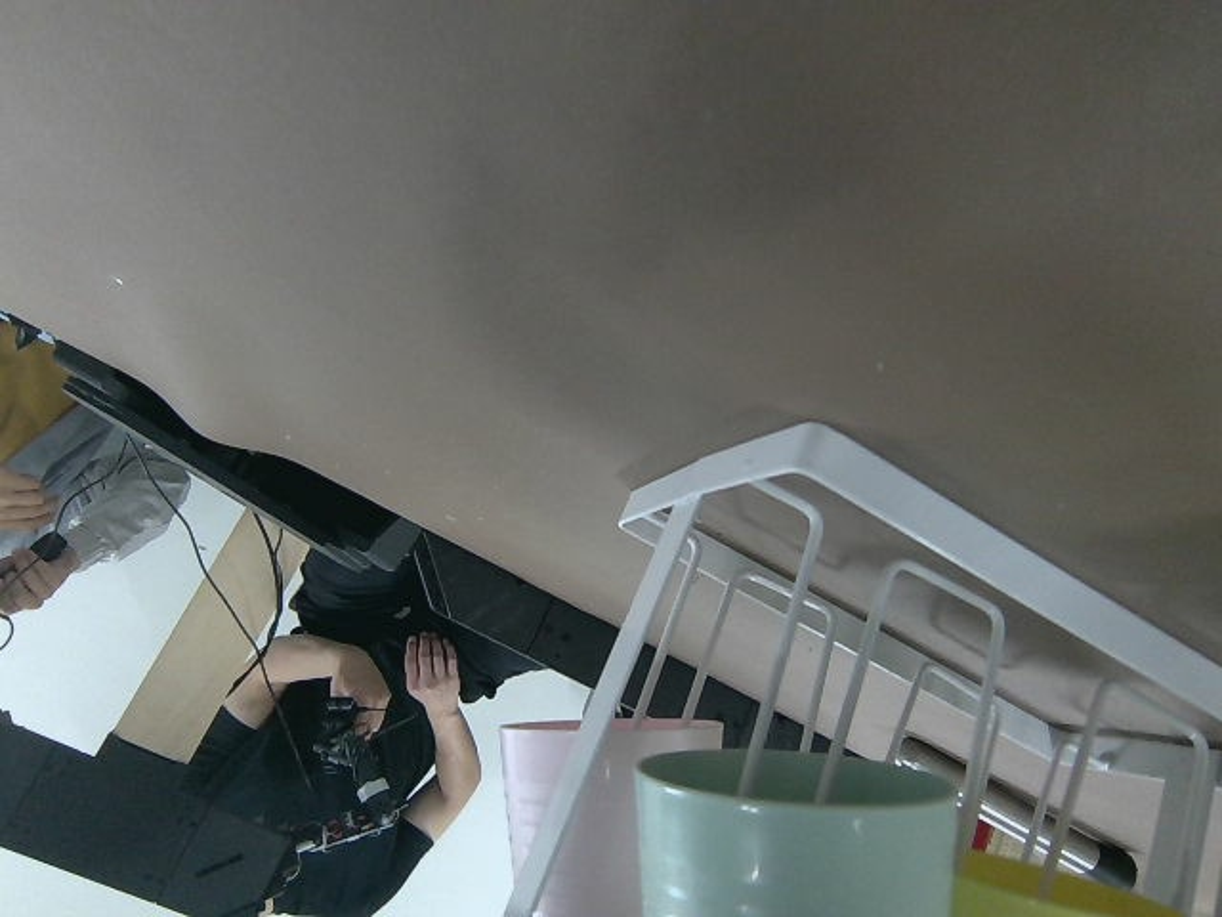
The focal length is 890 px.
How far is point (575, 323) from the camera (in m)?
0.23
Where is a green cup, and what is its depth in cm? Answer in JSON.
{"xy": [770, 854], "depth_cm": 17.5}
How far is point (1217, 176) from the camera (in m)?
0.11
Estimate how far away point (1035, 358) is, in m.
0.16
